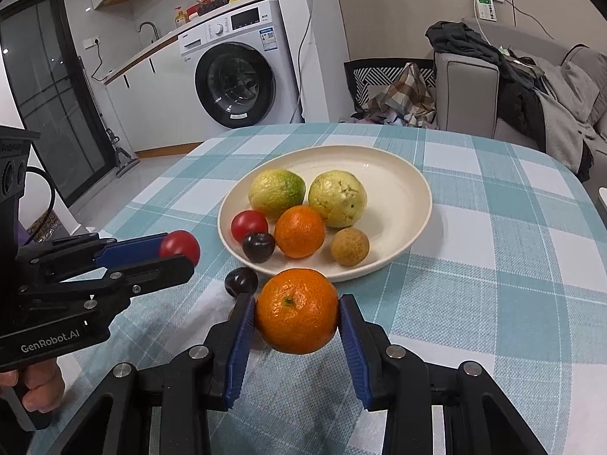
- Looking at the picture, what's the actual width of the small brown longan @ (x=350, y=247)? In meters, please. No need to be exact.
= 0.03
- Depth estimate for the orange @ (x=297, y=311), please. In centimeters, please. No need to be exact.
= 10
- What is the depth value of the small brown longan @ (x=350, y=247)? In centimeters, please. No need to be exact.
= 18
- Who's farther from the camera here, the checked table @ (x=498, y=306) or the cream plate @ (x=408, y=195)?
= cream plate
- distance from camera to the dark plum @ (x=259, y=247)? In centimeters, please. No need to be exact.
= 20
